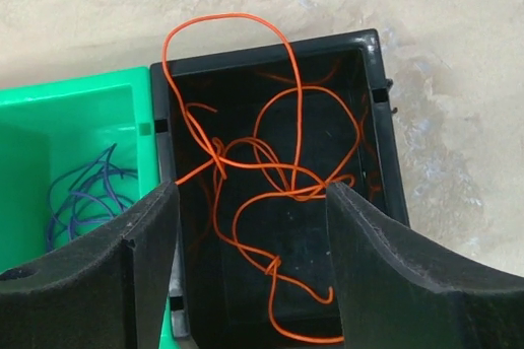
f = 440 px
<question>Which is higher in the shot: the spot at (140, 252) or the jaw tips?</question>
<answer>The jaw tips.</answer>
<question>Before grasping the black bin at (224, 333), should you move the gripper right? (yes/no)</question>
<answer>No.</answer>
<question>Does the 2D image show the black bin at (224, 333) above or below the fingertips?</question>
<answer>Below.</answer>
